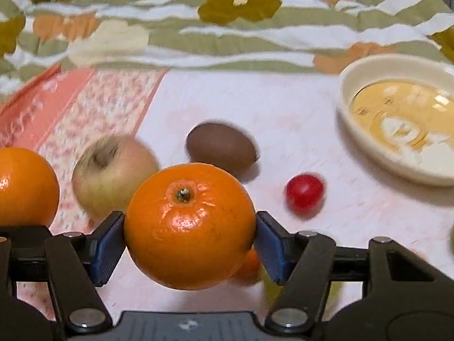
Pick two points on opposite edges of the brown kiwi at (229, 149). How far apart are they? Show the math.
Real size ≈ 6.5 cm
Edges: (188, 135), (258, 159)
Apparent size = √((258 − 188)² + (159 − 135)²) = 74 px
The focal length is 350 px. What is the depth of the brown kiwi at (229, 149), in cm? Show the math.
Distance from the camera = focal length × real size / apparent size = 350 × 6.5 / 74 = 30.7 cm
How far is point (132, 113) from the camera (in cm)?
39.0
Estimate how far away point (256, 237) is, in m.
0.128
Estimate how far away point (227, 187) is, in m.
0.129
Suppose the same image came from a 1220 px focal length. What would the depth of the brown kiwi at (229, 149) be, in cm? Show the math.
Distance from the camera = focal length × real size / apparent size = 1220 × 6.5 / 74 = 107.2 cm
